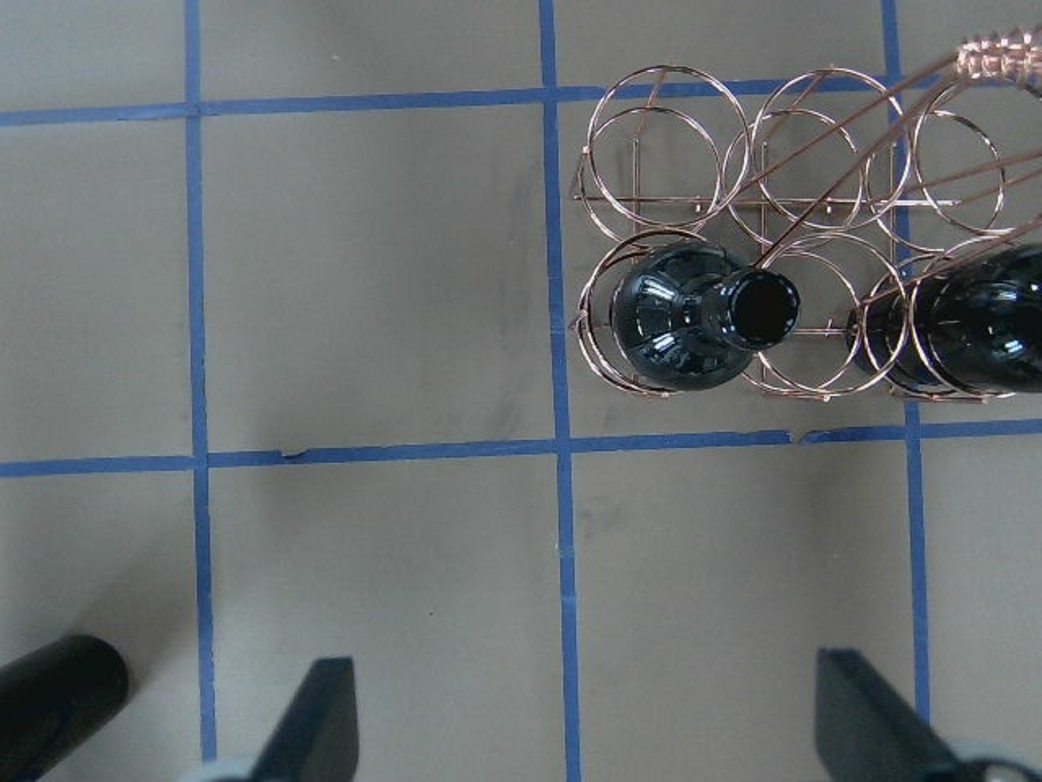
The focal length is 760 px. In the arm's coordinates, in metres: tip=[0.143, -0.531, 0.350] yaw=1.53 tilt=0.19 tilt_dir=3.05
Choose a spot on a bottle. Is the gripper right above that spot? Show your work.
Bottle: pixel (692, 313)
Spot straight below the gripper: (540, 515)
Error right in the image ~ 0.060 m
Error up in the image ~ 0.100 m
Image right, in the arm's axes = (cos(yaw), sin(yaw)) = (cos(1.53), sin(1.53)) = (0.041, 0.999)
Image up, in the arm's axes = (-sin(yaw), cos(yaw)) = (-0.999, 0.041)
Move = error right * image right + error up * image up = 0.060 * (0.041, 0.999) + 0.100 * (-0.999, 0.041) = (-0.097, 0.064) m
New position = tip + move = (0.143, -0.531) + (-0.097, 0.064) = (0.046, -0.467) m
Distance to move = sqrt((-0.097)**2 + 0.064**2) = 0.116 m
Lined up (within 0.02 m)? 0.116 >= 0.02, so no
